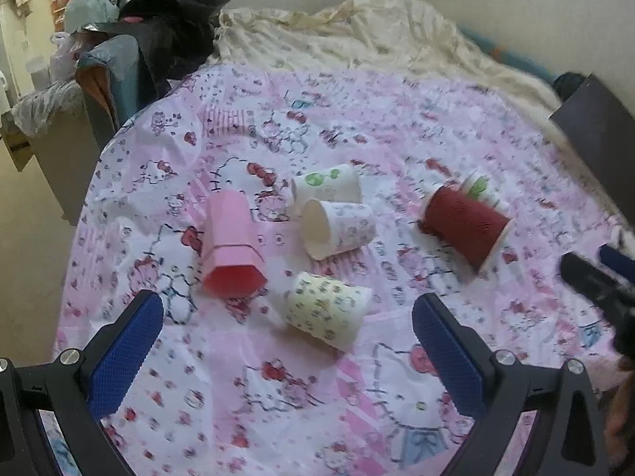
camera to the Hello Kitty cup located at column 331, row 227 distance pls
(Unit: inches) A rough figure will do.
12 in
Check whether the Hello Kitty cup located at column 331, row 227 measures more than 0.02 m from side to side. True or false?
true
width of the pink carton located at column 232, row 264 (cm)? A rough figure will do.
6 cm
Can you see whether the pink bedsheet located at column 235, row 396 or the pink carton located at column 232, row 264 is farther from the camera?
the pink carton
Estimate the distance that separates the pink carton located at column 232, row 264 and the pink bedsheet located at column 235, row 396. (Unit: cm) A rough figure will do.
13 cm
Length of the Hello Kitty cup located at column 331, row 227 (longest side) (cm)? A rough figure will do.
9 cm
